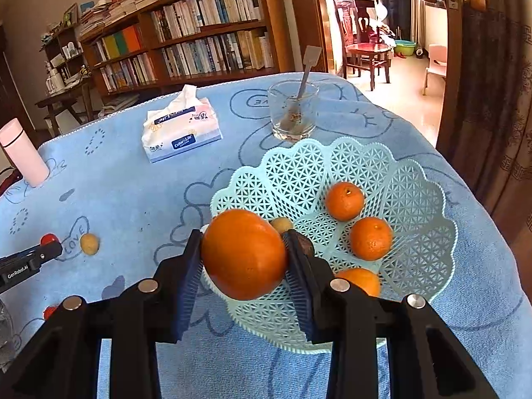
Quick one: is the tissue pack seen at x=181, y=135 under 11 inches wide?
yes
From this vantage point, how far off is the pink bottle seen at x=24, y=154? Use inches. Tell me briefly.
About 16.5 inches.
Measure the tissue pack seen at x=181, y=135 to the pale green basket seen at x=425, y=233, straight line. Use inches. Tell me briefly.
~13.9 inches
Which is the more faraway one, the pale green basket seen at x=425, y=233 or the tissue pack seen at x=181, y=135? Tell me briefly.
Looks like the tissue pack.
